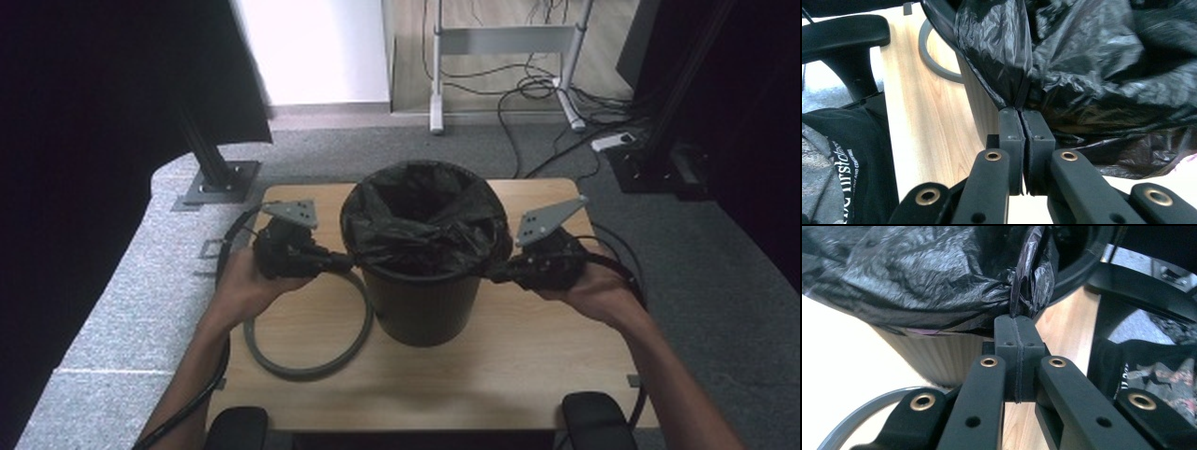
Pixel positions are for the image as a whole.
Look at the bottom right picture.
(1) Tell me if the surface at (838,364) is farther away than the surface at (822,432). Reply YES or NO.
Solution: YES
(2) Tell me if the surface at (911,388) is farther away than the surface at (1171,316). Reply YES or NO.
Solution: NO
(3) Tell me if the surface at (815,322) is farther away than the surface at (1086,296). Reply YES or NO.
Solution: NO
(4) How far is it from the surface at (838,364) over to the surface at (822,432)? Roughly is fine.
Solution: About 104 millimeters
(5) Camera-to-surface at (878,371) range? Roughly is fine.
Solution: About 336 millimeters
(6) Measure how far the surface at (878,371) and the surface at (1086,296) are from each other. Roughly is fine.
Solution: About 451 millimeters
